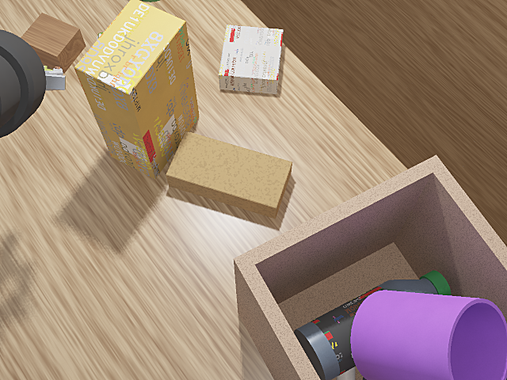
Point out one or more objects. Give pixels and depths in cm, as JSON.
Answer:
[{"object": "block", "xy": [55, 41], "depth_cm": 77.1}]

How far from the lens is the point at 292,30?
4.982 ft

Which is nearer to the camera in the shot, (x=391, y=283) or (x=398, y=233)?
(x=391, y=283)

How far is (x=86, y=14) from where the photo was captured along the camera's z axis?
833 millimetres

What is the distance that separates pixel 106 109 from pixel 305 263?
0.250 metres

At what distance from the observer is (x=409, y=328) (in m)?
0.471

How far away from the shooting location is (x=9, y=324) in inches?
25.69

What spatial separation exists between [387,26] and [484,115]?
0.250 m

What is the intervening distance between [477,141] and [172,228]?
705 millimetres

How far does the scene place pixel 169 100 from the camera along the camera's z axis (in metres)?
0.659

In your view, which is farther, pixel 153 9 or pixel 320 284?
pixel 320 284

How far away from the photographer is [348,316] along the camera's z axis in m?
0.554

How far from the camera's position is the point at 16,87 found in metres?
0.454

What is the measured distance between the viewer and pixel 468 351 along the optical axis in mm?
511

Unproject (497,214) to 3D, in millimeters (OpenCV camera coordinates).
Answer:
(487, 48, 1249)

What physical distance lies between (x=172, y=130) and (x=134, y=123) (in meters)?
0.087

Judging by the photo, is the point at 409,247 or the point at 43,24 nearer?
the point at 409,247

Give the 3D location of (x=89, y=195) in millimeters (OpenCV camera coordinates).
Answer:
(-187, 6, 717)
